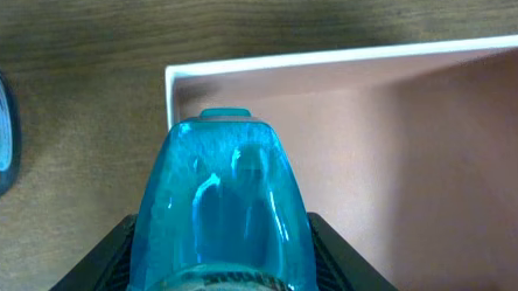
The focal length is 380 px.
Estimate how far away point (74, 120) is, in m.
0.248
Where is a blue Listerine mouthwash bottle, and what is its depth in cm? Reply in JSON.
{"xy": [223, 243], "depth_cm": 7.6}
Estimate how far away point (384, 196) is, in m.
0.249
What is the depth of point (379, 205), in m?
0.248
